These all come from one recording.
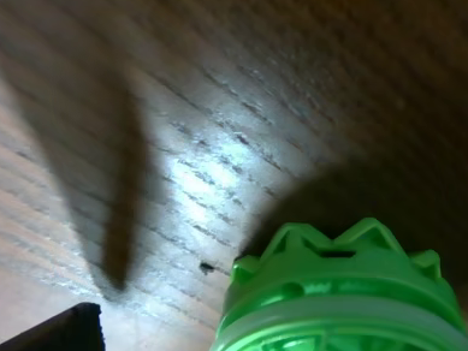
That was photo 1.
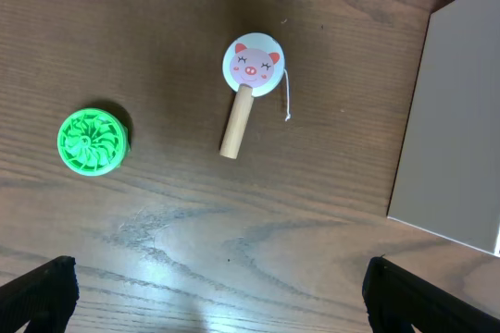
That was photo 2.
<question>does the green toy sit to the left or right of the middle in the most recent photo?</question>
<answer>Left</answer>
